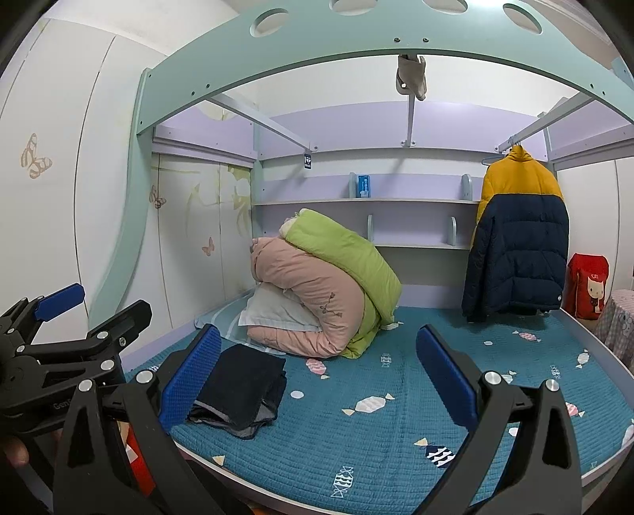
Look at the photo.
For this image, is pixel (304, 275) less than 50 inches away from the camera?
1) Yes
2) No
1
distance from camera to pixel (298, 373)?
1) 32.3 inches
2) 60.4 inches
1
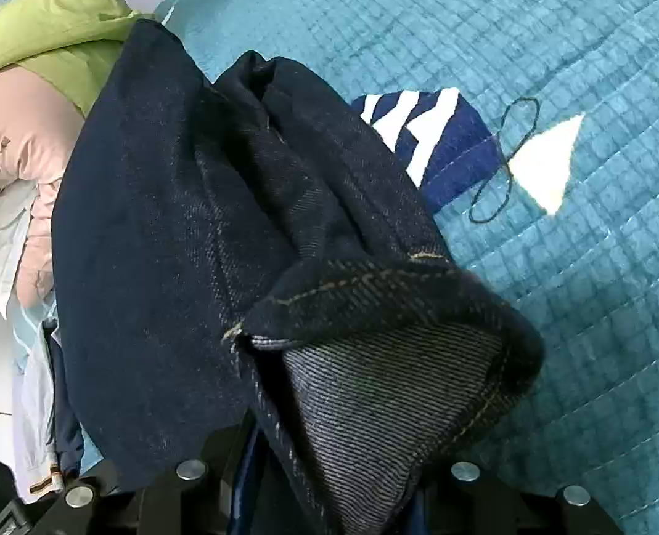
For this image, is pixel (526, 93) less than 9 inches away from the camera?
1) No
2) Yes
2
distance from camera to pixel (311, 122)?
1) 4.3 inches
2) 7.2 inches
2
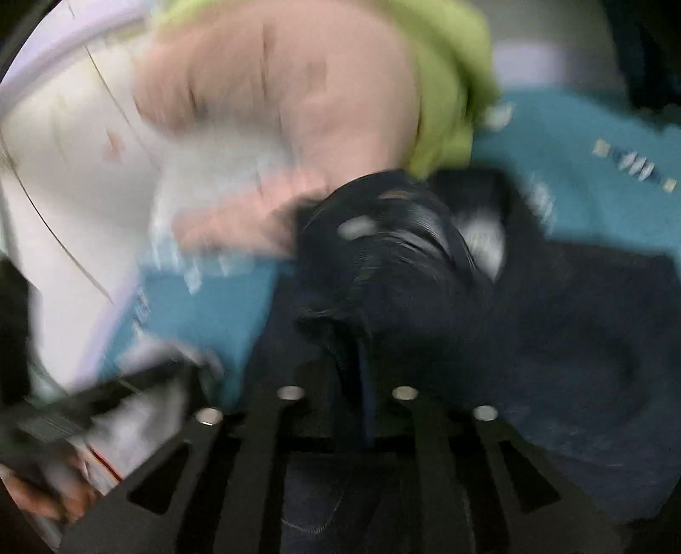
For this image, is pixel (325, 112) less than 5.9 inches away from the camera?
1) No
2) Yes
1
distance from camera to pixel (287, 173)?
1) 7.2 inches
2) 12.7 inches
2
